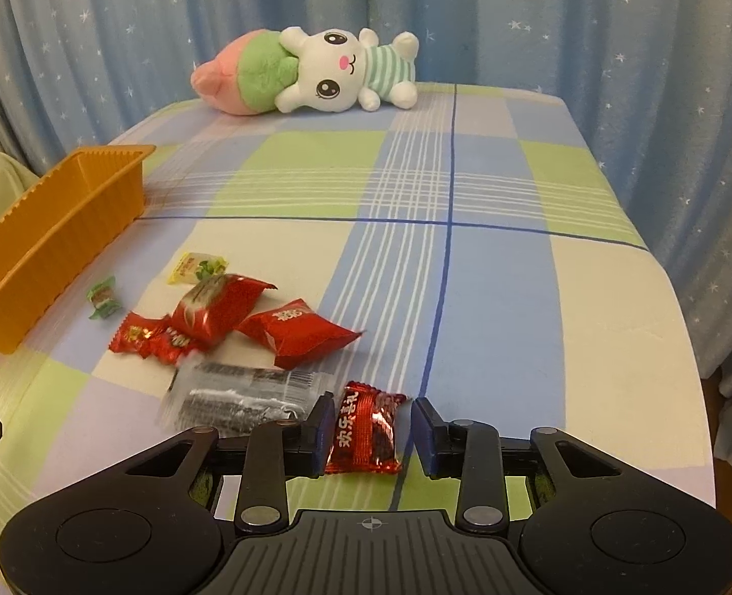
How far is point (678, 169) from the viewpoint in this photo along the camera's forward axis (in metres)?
0.521

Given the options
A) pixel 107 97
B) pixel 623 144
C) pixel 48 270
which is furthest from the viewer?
pixel 107 97

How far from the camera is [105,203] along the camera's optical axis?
0.290m

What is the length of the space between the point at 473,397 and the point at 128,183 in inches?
13.92

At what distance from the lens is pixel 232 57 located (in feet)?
1.377

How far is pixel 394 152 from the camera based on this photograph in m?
0.364

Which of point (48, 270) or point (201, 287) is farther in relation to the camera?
point (48, 270)

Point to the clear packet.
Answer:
(241, 400)

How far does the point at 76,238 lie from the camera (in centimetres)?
27.3

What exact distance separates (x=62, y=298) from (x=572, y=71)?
818mm

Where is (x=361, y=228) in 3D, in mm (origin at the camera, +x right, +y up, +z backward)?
(-4, 52, -283)

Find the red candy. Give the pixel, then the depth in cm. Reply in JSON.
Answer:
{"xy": [366, 433], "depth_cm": 15.7}

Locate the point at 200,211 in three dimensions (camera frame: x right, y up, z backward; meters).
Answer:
(-0.157, 0.082, -0.330)

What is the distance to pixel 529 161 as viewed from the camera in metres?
0.337

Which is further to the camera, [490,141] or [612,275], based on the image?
[490,141]

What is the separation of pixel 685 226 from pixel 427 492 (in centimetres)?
79.6

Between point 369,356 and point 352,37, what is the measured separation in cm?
43.1

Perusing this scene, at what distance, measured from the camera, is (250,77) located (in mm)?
427

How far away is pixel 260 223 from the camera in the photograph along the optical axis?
0.998ft
